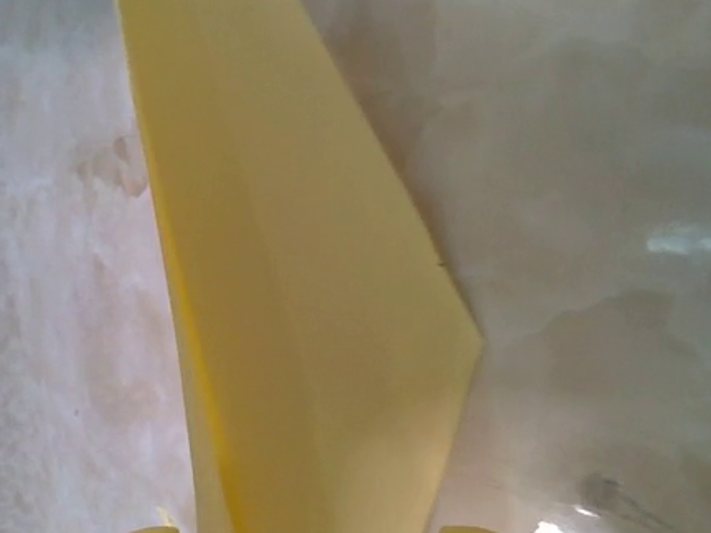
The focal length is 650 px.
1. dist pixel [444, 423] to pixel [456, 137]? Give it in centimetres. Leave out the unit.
4.8
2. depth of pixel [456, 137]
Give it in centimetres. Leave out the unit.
11.2
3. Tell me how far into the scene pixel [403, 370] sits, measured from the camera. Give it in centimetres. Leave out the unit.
10.0
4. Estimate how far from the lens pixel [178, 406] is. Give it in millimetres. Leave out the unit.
192
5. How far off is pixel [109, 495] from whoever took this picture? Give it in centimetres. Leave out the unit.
24.0
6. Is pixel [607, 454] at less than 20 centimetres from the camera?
yep
